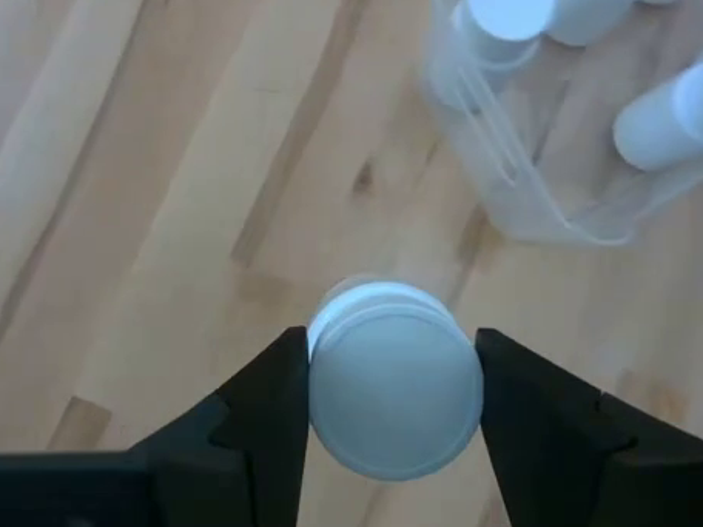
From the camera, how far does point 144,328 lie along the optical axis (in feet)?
0.845

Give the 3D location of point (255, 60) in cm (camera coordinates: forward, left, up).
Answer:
(27.0, 5.3, 11.0)

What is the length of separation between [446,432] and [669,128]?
0.211 metres

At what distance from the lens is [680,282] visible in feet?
0.917

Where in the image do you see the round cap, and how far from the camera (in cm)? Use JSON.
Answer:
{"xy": [396, 386], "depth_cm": 9.9}

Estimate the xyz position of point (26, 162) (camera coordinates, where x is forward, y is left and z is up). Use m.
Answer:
(0.259, 0.171, 0.053)

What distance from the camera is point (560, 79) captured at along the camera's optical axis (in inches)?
11.11

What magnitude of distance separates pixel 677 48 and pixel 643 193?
0.292ft

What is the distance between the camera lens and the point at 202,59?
26.9 cm

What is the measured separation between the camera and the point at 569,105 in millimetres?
281

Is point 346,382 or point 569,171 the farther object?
point 569,171

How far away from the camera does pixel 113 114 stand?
26.4cm

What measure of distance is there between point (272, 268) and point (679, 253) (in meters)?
0.227

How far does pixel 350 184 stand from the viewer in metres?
0.270

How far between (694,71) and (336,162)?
0.172 meters

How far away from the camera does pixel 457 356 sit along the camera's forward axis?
9.9cm

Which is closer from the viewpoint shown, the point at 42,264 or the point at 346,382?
the point at 346,382
